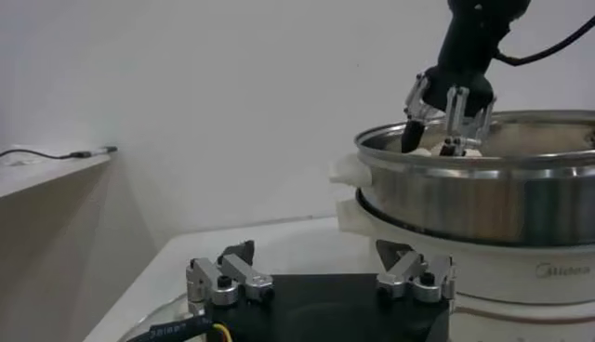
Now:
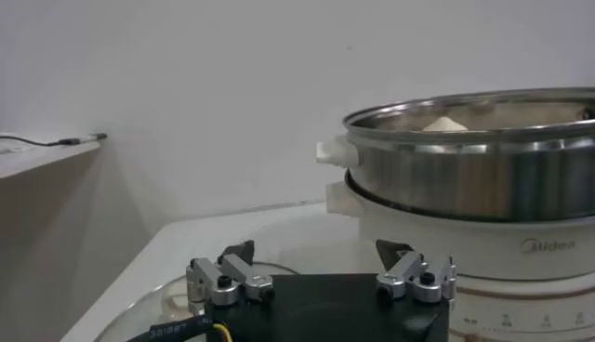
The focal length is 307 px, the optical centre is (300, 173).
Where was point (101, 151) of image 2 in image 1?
[111, 164]
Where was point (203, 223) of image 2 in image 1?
[210, 236]
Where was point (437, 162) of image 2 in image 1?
[449, 185]
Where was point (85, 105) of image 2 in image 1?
[97, 119]
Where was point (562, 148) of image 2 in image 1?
[575, 175]
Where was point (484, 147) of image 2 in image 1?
[496, 173]
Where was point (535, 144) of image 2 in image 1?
[548, 171]
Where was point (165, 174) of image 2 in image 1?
[174, 187]
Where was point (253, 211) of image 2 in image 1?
[260, 225]
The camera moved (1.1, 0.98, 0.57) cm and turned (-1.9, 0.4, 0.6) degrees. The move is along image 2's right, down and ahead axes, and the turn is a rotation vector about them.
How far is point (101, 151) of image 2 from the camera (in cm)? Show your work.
Same point in image 1: (111, 164)
Lens distortion: small
Corrected for the turn = (111, 164) rotated by (1.9, -0.4, -0.6) degrees = (108, 156)
Disparity in x = 108 - 101 = 7 px, too small to triangulate
Estimated depth ~ 67.5 cm
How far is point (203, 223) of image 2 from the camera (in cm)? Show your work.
Same point in image 1: (210, 236)
Lens distortion: small
Corrected for the turn = (210, 236) rotated by (1.9, -0.4, -0.6) degrees = (209, 227)
Disparity in x = 209 - 203 = 6 px, too small to triangulate
Estimated depth ~ 67.7 cm
